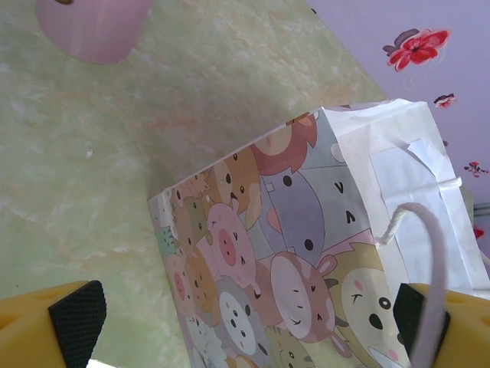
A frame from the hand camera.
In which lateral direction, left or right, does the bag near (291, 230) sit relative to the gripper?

Right

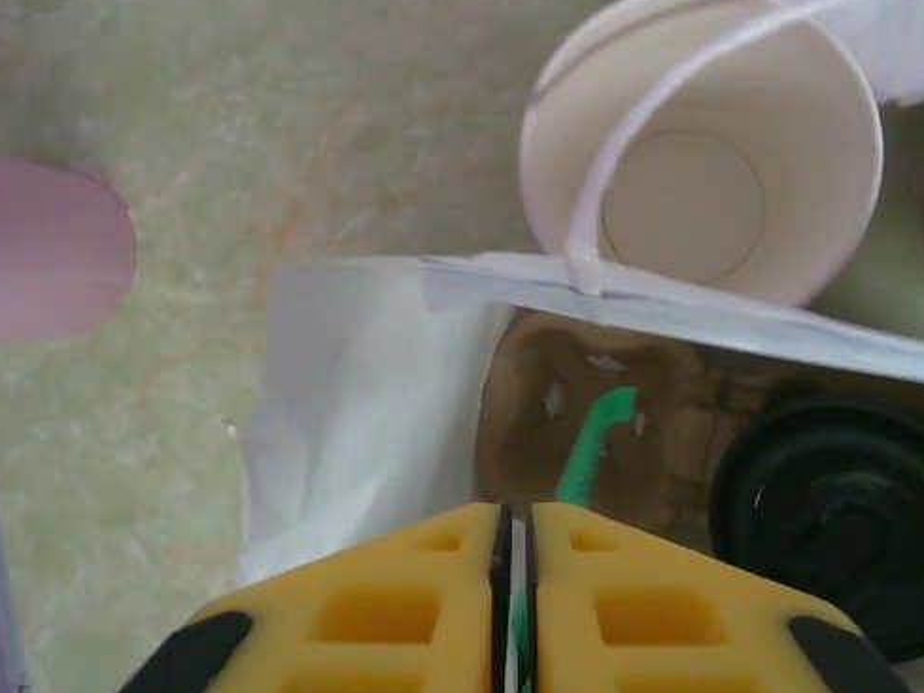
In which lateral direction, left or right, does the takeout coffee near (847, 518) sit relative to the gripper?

Right

